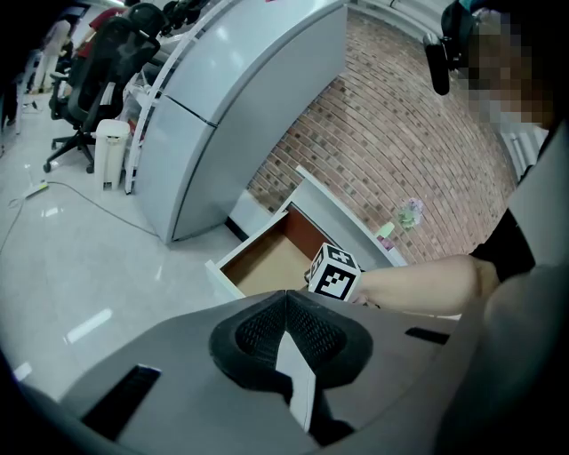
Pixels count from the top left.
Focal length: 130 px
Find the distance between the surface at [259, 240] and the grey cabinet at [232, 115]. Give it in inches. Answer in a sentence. The estimated distance from the grey cabinet at [232, 115] to the surface at [259, 240] is 19.4 inches.
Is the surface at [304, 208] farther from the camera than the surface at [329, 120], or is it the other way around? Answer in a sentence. When the surface at [304, 208] and the surface at [329, 120] are compared by camera distance, the farther is the surface at [329, 120].
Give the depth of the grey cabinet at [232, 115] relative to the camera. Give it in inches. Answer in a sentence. The grey cabinet at [232, 115] is at a depth of 16.5 inches.
